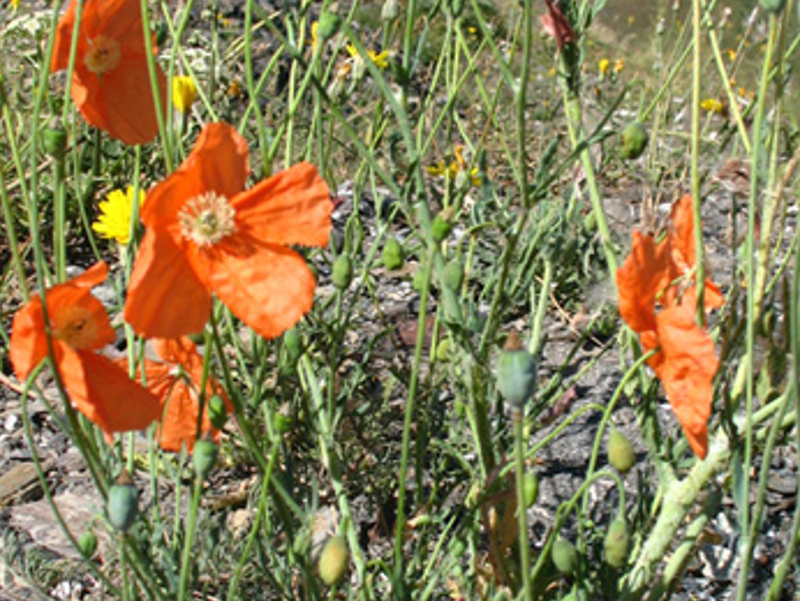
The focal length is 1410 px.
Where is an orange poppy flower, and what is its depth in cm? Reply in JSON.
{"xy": [673, 320], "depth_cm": 31.6}
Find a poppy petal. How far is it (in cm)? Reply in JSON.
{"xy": [165, 287], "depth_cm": 31.5}
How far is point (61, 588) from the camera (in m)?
0.454
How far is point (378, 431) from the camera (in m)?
0.473
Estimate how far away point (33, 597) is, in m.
0.450
